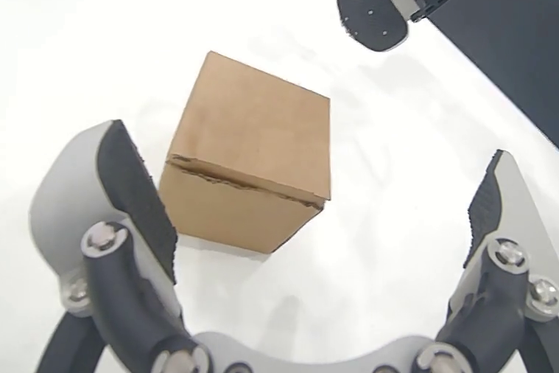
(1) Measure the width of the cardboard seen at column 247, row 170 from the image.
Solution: About 81 mm
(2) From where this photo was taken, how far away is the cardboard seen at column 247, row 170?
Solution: About 167 mm
